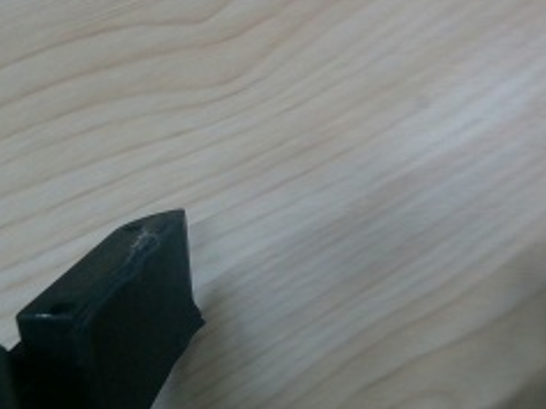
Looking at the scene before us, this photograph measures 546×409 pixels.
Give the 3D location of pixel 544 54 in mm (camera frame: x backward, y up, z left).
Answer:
(-126, 40, -72)

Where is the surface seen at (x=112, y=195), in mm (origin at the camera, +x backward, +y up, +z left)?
(-121, 2, 36)

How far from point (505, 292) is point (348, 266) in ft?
0.109

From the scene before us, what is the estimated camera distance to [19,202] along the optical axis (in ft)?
0.403

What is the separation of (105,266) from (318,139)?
0.065 m

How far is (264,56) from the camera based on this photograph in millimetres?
136

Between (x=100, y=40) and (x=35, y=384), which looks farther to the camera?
(x=100, y=40)

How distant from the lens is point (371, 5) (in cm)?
14.1

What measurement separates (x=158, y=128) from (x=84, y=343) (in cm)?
7.7

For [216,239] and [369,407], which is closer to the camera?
[369,407]

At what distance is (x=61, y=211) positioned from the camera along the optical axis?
12.0 cm

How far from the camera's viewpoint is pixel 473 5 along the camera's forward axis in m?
0.137

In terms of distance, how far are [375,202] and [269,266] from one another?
0.028 m

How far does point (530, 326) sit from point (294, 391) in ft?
0.160

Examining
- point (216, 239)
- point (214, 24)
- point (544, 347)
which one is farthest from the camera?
point (214, 24)

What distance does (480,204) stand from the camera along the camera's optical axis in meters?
0.108

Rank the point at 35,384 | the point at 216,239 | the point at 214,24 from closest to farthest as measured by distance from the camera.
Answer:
1. the point at 35,384
2. the point at 216,239
3. the point at 214,24

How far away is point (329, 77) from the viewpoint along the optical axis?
0.428 ft

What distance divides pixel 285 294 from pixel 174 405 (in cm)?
3.0

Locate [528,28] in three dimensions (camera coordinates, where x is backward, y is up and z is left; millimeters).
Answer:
(-131, 48, -70)

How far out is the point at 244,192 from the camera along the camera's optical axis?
0.383ft

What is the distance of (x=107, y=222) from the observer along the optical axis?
0.385 feet
